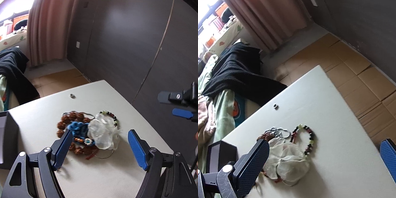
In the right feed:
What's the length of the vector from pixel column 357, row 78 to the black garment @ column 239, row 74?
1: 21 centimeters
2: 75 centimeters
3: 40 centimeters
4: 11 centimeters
2

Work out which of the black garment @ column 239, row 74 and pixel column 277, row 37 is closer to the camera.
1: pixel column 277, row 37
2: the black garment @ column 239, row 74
2

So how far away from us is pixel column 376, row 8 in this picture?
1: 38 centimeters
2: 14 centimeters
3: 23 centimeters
1

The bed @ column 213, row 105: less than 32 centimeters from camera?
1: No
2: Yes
1

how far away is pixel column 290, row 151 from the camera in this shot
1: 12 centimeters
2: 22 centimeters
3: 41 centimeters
2

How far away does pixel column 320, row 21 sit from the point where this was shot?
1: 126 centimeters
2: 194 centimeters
1

